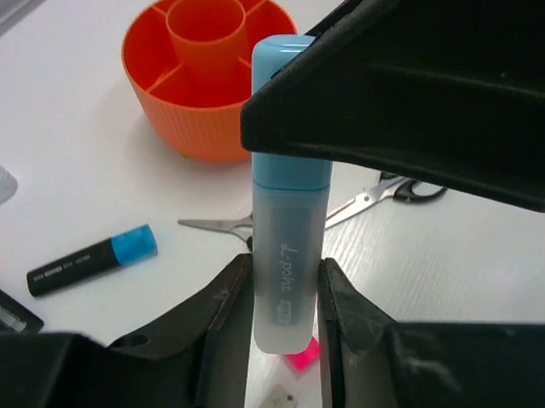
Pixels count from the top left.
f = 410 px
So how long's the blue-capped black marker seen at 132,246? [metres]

0.105

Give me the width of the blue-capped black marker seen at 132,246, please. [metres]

0.023

